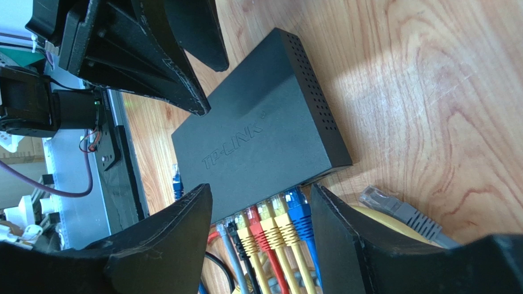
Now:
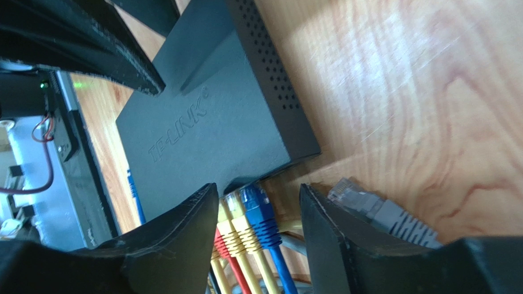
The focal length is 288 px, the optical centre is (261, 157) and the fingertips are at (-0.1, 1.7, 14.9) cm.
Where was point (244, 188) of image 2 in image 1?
[288, 190]
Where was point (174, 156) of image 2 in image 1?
[228, 164]
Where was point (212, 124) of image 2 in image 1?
[266, 139]
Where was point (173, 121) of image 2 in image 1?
[230, 136]
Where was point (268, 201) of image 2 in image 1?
[306, 202]
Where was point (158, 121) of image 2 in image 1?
[215, 136]
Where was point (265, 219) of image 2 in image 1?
[305, 215]
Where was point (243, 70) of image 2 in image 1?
[297, 99]
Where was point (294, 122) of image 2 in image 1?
[334, 140]
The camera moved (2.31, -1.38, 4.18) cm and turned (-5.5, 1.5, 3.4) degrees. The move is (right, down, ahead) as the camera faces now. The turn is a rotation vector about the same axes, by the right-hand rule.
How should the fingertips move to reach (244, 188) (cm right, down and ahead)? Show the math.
Same point in image 1: (288, 190)
Lens distortion: small
Without the rotation = (288, 190) rotated by (5.5, -1.5, -3.4) degrees = (281, 161)
Parallax in x = 281 - 244 = 37 px
Pixels from centre = 281 - 261 = 20 px
Depth = (focal length * move right - pixels from centre * move ahead) / parallax = (288 * 2.31 - 20 * 4.18) / 37 = (665.28 - 83.6) / 37 = 581.68 / 37 = 15.7 cm
Right of the camera = (x - centre x) * depth / focal length = (244 - 261) * 15.7 / 288 = -0.9 cm
Down from the camera = (y - centre y) * depth / focal length = (188 - 157) * 15.7 / 288 = 1.7 cm
From the fingertips = (right, down, depth) - fingertips = (-0.9, 1.7, 15.7) - (-0.1, 1.7, 14.9) = (-0.8, 0.0, 0.8) cm
Would closing now pinch that exact spot? yes
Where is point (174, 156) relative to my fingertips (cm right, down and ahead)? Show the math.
Same point in image 1: (228, 164)
Lens distortion: small
Without the rotation = (228, 164) rotated by (5.5, -1.5, -3.4) degrees = (220, 138)
Parallax in x = 220 - 174 = 46 px
Pixels from centre = 220 - 261 = -41 px
Depth = (focal length * move right - pixels from centre * move ahead) / parallax = (288 * 2.31 - (-41) * 4.18) / 46 = (665.28 - (-171.38)) / 46 = 836.66 / 46 = 18.2 cm
Right of the camera = (x - centre x) * depth / focal length = (174 - 261) * 18.2 / 288 = -5.5 cm
Down from the camera = (y - centre y) * depth / focal length = (156 - 157) * 18.2 / 288 = -0.1 cm
From the fingertips = (right, down, depth) - fingertips = (-5.5, -0.1, 18.2) - (-0.1, 1.7, 14.9) = (-5.4, -1.8, 3.3) cm
Would closing now pinch that exact spot? no
